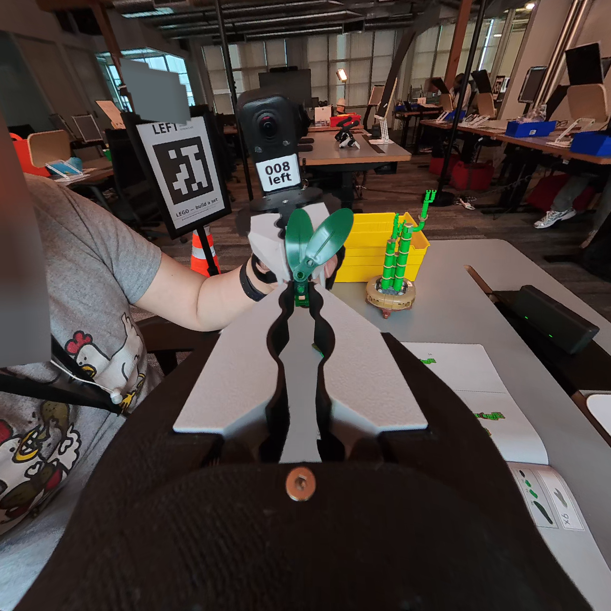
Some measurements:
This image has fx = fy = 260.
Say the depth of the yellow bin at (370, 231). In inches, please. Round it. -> 30
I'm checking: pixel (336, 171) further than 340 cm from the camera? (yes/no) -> no
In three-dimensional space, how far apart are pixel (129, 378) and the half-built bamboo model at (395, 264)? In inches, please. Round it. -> 20
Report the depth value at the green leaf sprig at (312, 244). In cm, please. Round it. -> 13
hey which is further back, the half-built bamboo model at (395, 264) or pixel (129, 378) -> half-built bamboo model at (395, 264)
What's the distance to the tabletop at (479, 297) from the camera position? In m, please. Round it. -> 0.57
